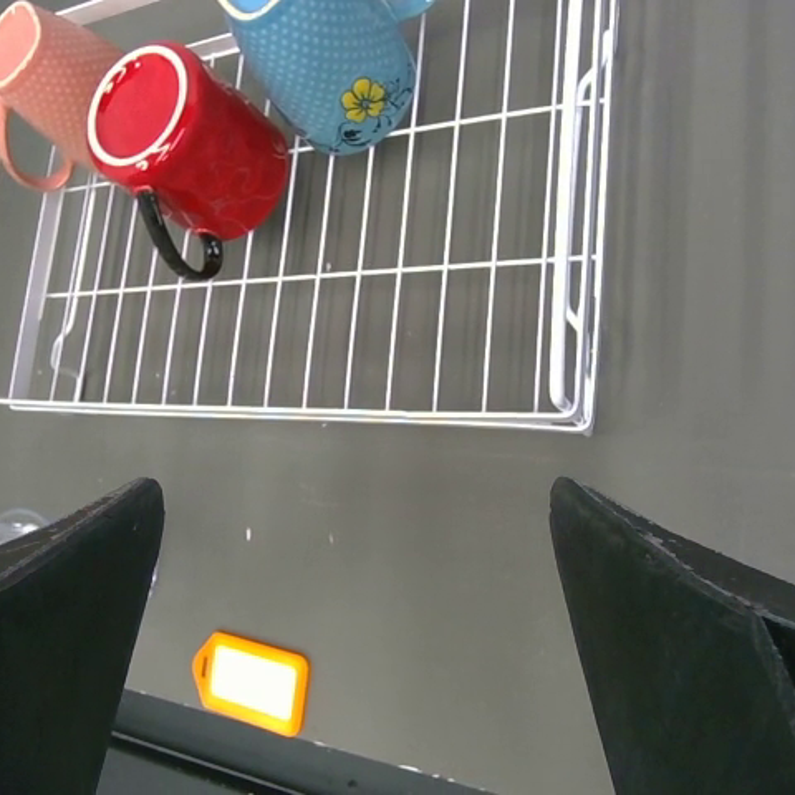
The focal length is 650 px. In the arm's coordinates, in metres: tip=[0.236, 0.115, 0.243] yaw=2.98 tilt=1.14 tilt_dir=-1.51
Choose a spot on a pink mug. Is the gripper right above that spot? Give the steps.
Pink mug: pixel (45, 65)
Where the gripper would land: (538, 524)
Offset right in the picture ≈ -0.239 m
Offset up in the picture ≈ 0.255 m
Picture right, in the arm's axes = (cos(yaw), sin(yaw)) = (cos(2.98), sin(2.98)) = (-0.987, 0.161)
Picture up, in the arm's axes = (-sin(yaw), cos(yaw)) = (-0.161, -0.987)
Move = offset right × picture right + offset up × picture up = -0.239 × (-0.987, 0.161) + 0.255 × (-0.161, -0.987) = (0.195, -0.290) m
Target = tip + move = (0.236, 0.115) + (0.195, -0.290) = (0.431, -0.175) m
Distance to move = √(0.195² + (-0.290)²) = 0.349 m
Lined up (within 0.02 m)? 0.349 ≥ 0.02, so no
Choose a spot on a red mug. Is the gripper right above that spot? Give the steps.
Red mug: pixel (174, 133)
Where the gripper would land: (538, 524)
Offset right in the picture ≈ -0.152 m
Offset up in the picture ≈ 0.196 m
Picture right, in the arm's axes = (cos(yaw), sin(yaw)) = (cos(2.98), sin(2.98)) = (-0.987, 0.161)
Picture up, in the arm's axes = (-sin(yaw), cos(yaw)) = (-0.161, -0.987)
Move = offset right × picture right + offset up × picture up = -0.152 × (-0.987, 0.161) + 0.196 × (-0.161, -0.987) = (0.118, -0.218) m
Target = tip + move = (0.236, 0.115) + (0.118, -0.218) = (0.354, -0.103) m
Distance to move = √(0.118² + (-0.218)²) = 0.248 m
Lined up (within 0.02 m)? 0.248 ≥ 0.02, so no
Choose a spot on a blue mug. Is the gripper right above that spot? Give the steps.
Blue mug: pixel (332, 62)
Where the gripper would land: (538, 524)
Offset right in the picture ≈ -0.069 m
Offset up in the picture ≈ 0.225 m
Picture right, in the arm's axes = (cos(yaw), sin(yaw)) = (cos(2.98), sin(2.98)) = (-0.987, 0.161)
Picture up, in the arm's axes = (-sin(yaw), cos(yaw)) = (-0.161, -0.987)
Move = offset right × picture right + offset up × picture up = -0.069 × (-0.987, 0.161) + 0.225 × (-0.161, -0.987) = (0.032, -0.233) m
Target = tip + move = (0.236, 0.115) + (0.032, -0.233) = (0.268, -0.118) m
Distance to move = √(0.032² + (-0.233)²) = 0.235 m
Lined up (within 0.02 m)? 0.235 ≥ 0.02, so no
